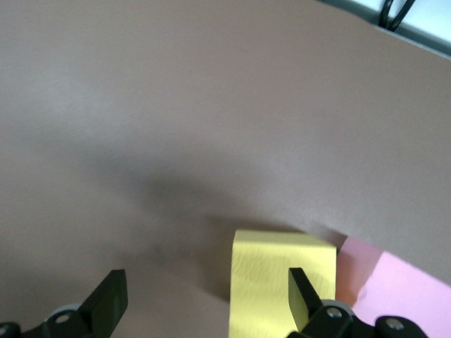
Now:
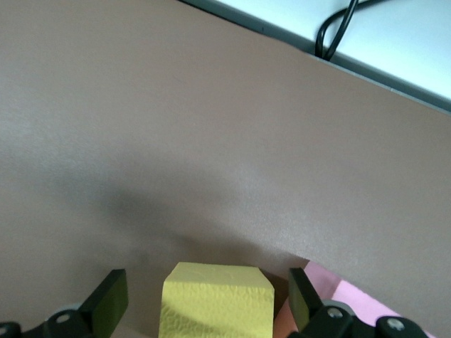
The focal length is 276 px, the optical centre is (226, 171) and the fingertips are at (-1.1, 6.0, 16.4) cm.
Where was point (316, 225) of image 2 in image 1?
[365, 199]
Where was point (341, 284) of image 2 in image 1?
[383, 257]
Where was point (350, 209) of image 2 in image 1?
[403, 183]
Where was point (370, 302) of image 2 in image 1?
[414, 273]
